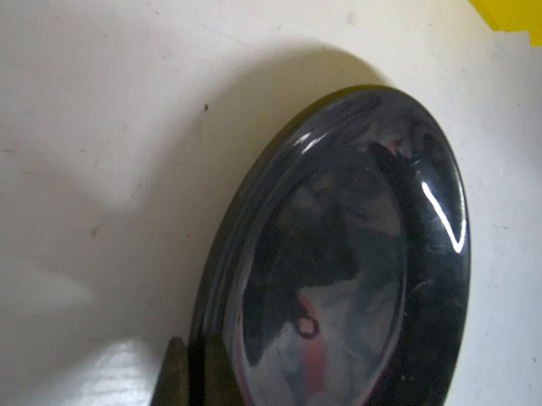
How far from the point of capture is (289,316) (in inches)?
5.27

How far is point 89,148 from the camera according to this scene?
0.279 ft

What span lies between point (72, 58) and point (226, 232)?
59 mm

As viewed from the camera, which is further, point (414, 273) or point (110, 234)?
point (414, 273)

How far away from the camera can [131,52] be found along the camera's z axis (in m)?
0.09

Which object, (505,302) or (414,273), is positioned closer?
(414,273)

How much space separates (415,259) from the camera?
0.18 metres

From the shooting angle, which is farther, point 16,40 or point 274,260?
point 274,260

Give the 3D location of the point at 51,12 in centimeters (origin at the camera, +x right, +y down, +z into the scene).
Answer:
(-5.4, -4.4, 7.3)

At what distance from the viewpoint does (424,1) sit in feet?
0.58

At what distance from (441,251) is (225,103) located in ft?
0.40

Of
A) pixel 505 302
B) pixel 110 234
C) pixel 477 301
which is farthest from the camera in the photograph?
pixel 505 302

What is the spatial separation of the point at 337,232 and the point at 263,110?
53mm

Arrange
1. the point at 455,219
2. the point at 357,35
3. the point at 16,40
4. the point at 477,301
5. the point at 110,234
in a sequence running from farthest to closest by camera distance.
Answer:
the point at 477,301
the point at 455,219
the point at 357,35
the point at 110,234
the point at 16,40

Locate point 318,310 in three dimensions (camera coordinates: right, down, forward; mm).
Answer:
(15, 37, 144)

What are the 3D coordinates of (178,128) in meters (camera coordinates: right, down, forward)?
(-0.028, -0.021, 0.101)

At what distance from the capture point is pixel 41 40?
73 millimetres

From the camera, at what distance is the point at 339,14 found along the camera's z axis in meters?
0.14

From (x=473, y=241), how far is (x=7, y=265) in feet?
0.76

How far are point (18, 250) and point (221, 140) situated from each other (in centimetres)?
6.5

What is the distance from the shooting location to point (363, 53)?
5.95 inches

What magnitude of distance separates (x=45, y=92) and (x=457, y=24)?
0.660ft

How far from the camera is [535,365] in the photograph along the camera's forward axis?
308 mm
